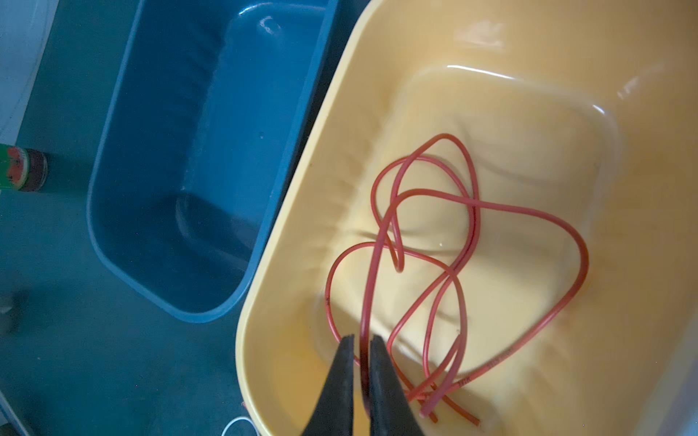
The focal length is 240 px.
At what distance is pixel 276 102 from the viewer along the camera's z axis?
0.716ft

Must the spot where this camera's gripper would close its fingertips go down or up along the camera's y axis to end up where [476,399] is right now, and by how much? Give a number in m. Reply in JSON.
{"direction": "down", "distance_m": 0.057}

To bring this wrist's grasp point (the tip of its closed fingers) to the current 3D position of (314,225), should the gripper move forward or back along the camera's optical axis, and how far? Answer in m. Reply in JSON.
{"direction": "forward", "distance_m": 0.061}

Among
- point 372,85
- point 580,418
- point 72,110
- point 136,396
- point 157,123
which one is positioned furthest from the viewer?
point 72,110

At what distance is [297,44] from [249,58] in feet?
0.166

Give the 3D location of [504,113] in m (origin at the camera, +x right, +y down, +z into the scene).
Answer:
(0.098, -0.060, 0.160)

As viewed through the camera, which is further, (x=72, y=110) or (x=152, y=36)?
(x=72, y=110)

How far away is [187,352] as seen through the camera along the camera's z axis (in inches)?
9.20

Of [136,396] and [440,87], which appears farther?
[136,396]

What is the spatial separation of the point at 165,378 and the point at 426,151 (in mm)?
313

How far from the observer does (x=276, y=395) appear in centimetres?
13.6

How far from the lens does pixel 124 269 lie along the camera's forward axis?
16.8 centimetres

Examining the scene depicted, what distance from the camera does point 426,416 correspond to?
153 millimetres

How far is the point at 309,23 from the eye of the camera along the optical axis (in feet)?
0.703

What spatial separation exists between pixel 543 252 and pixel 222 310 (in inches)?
7.61

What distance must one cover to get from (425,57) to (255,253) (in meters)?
0.162

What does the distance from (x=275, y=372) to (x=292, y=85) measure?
0.205 metres

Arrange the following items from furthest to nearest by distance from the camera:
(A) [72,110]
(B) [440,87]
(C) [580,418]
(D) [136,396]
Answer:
(A) [72,110] → (D) [136,396] → (B) [440,87] → (C) [580,418]

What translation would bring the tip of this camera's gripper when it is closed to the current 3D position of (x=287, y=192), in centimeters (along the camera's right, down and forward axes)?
(-3.9, -6.1, 4.2)

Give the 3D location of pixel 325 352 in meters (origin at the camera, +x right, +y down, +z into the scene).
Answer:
(-0.021, 0.092, 0.174)

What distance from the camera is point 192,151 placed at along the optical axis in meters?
0.235

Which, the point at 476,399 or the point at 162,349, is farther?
the point at 162,349

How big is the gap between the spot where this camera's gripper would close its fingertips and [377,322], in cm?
8.4

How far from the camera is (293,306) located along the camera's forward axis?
16.2 centimetres

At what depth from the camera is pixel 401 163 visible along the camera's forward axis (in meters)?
0.177

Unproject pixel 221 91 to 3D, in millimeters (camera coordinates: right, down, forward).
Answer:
(-129, -110, 236)

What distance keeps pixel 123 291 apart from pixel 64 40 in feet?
1.196
